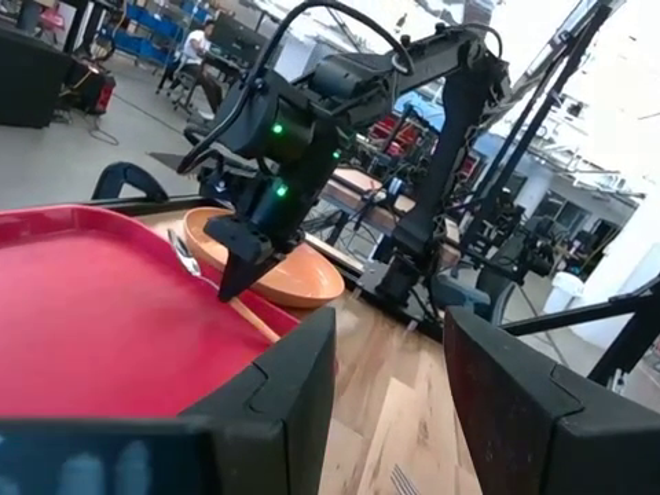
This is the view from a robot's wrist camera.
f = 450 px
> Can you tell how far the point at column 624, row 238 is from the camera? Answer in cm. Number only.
419.1
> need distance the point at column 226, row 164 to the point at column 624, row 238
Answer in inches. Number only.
189.1
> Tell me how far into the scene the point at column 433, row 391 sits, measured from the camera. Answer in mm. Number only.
575
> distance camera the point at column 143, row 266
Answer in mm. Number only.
515
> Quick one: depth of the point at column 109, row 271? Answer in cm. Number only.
47.4
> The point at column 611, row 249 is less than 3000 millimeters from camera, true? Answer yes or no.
no
